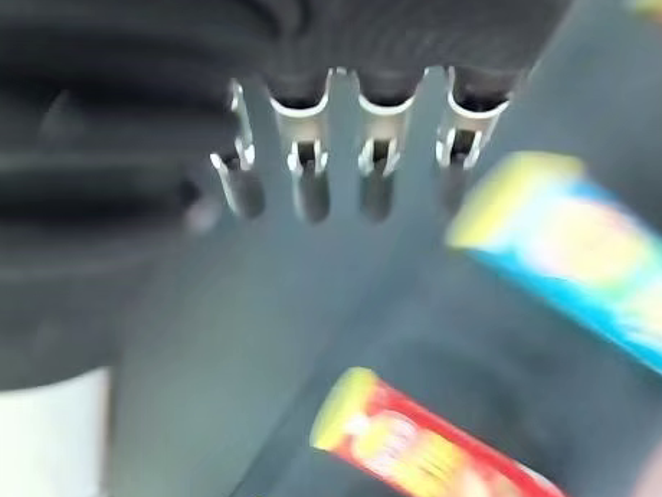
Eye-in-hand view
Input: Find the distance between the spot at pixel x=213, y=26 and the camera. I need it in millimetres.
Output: 57
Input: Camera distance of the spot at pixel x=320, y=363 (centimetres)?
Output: 50.3
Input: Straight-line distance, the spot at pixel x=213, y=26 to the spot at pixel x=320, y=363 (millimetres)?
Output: 473
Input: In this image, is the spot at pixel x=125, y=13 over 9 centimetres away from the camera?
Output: no
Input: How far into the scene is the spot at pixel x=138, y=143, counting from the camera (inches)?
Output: 2.6
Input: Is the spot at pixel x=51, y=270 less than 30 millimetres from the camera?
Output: no
